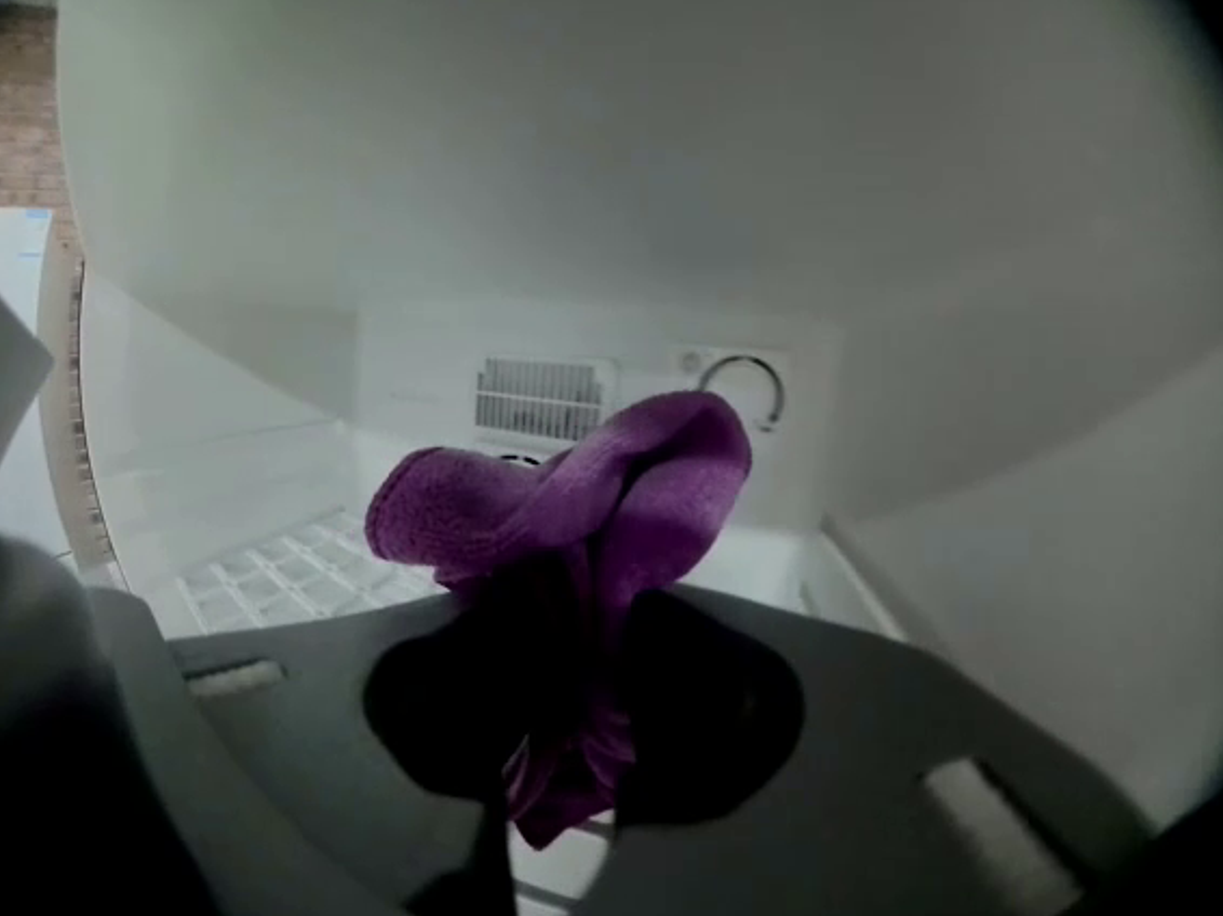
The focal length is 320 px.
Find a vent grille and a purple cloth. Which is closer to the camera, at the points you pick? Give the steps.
Vent grille: at (547, 400), depth ≈ 18.0 cm
Purple cloth: at (547, 515), depth ≈ 8.2 cm
Comparison: 8.2 < 18.0
Answer: purple cloth
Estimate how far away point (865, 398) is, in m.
0.127
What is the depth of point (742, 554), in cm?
14.8
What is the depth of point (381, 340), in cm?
20.6
